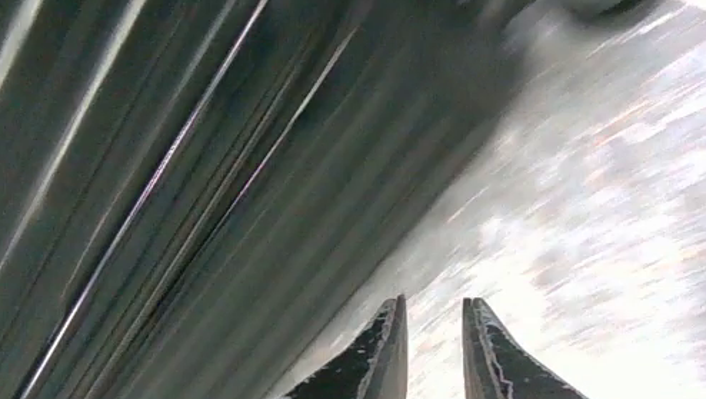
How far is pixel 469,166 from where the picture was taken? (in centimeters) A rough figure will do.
It's about 28 cm away.
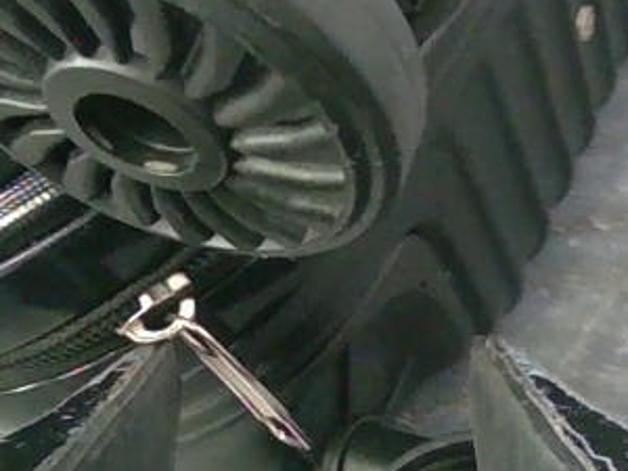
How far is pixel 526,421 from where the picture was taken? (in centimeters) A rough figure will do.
It's about 10 cm away.
